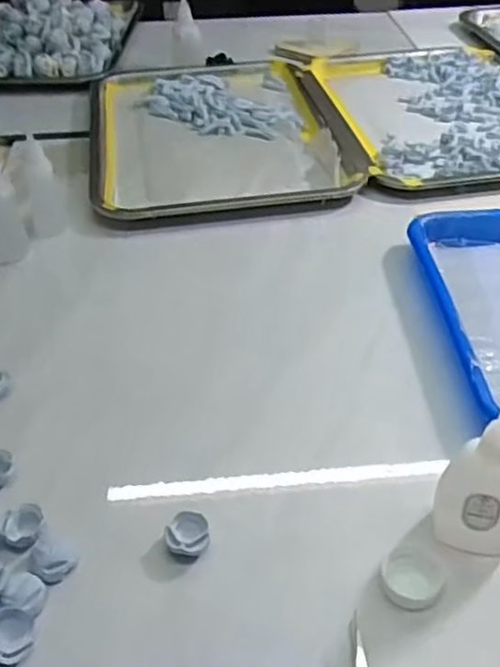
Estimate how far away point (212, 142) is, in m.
0.736
